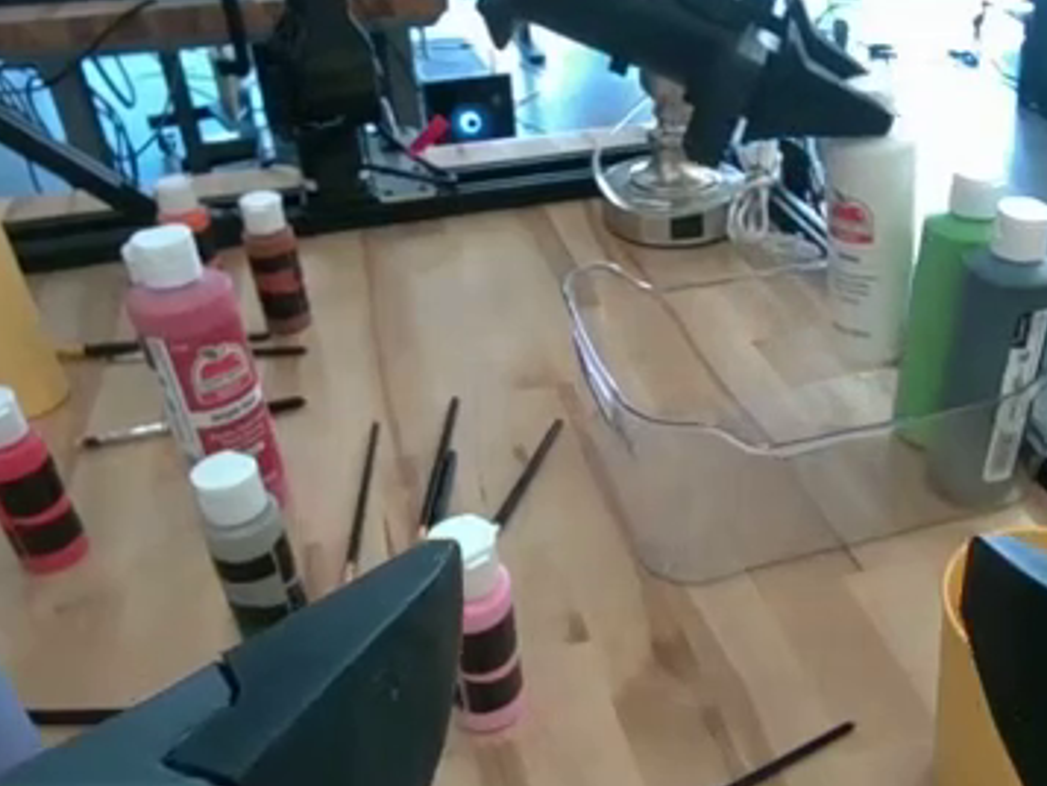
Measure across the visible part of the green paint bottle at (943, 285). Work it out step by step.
Actual size: about 14.3 cm
Opposite edges: (905, 439), (972, 171)
Size in the image = sqrt((972 - 905)^2 + (439 - 171)^2) = 276 px
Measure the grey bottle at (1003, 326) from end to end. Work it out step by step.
Actual size: about 16.1 cm
Opposite edges: (965, 502), (1031, 201)
Size in the image = sqrt((1031 - 965)^2 + (502 - 201)^2) = 308 px
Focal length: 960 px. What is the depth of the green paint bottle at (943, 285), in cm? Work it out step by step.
Depth = focal length * actual size / size in the image = 960 * 14.3 / 276 = 49.7 cm
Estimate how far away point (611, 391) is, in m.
0.473
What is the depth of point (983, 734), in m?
0.334
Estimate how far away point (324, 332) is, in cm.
69.3
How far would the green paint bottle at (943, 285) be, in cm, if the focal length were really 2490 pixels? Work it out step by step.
Depth = focal length * actual size / size in the image = 2490 * 14.3 / 276 = 129.0 cm
